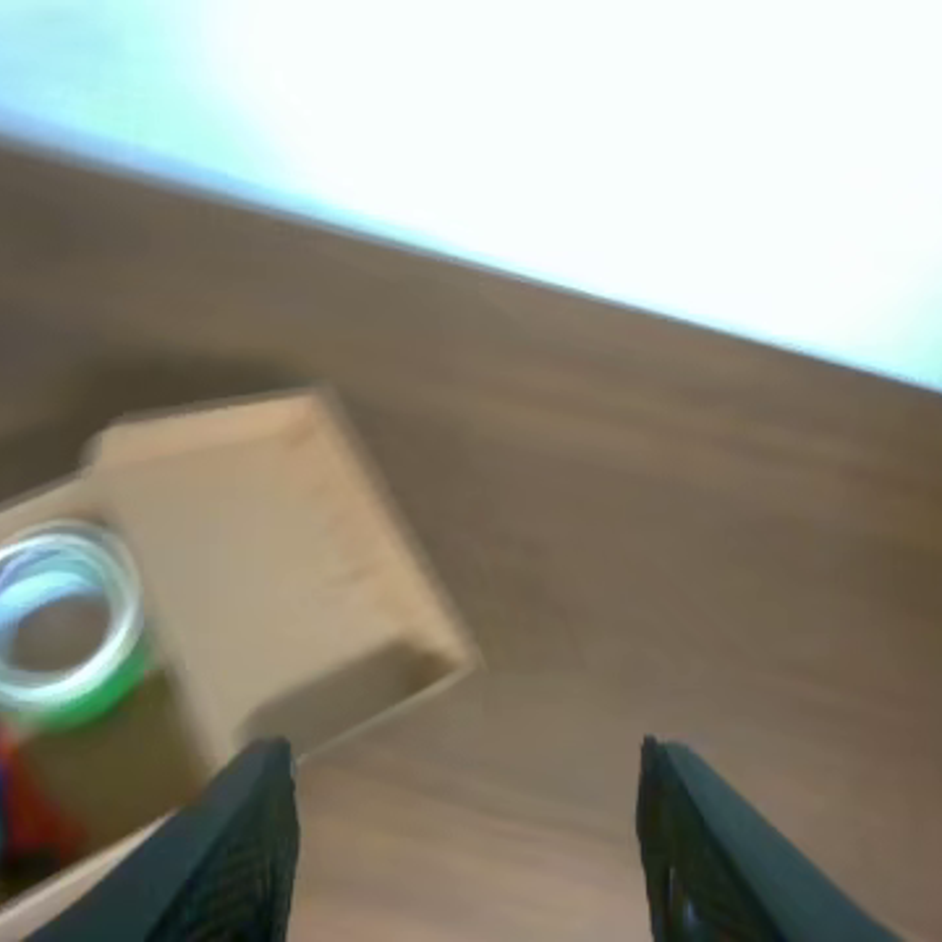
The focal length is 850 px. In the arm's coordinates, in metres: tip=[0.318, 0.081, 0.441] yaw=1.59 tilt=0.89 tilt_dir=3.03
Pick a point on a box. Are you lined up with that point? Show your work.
Box: pixel (307, 639)
Where the gripper would land if lowered straight down: (354, 861)
Offset right in the picture ≈ -0.036 m
Offset up in the picture ≈ 0.114 m
Picture right, in the arm's axes = (cos(yaw), sin(yaw)) = (cos(1.59), sin(1.59)) = (-0.019, 1.000)
Picture up, in the arm's axes = (-sin(yaw), cos(yaw)) = (-1.000, -0.019)
Move = offset right × picture right + offset up × picture up = -0.036 × (-0.019, 1.000) + 0.114 × (-1.000, -0.019) = (-0.113, -0.038) m
New position = tip + move = (0.318, 0.081) + (-0.113, -0.038) = (0.205, 0.043) m
Length of the move = √((-0.113)² + (-0.038)²) = 0.119 m
Lined up (within 0.02 m)? 0.119 ≥ 0.02, so no
